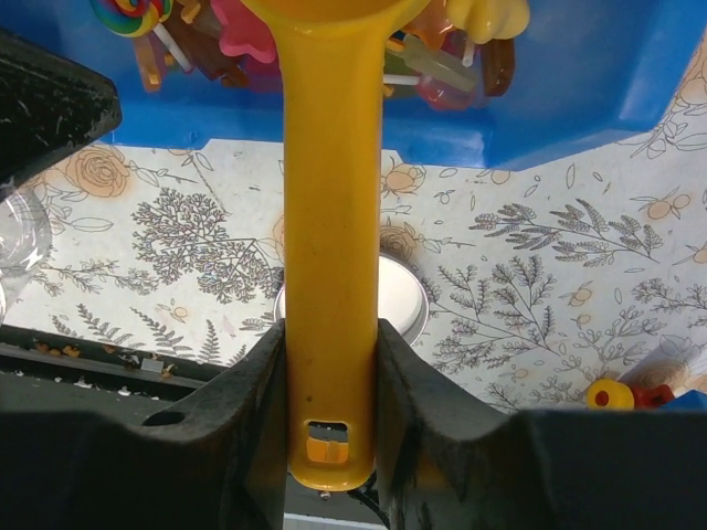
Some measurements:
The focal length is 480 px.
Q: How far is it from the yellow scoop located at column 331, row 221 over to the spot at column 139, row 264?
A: Around 0.177 m.
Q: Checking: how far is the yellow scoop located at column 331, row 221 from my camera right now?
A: Around 0.111 m.
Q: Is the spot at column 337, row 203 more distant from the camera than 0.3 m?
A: No.
